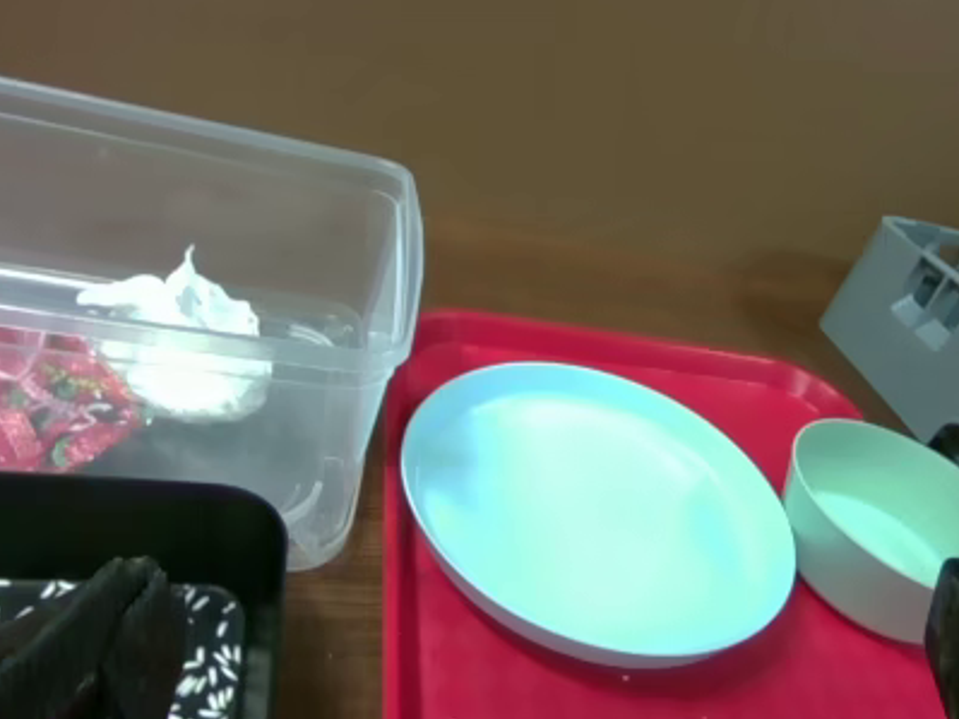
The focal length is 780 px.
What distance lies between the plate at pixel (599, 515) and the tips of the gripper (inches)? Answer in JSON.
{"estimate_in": 11.0}

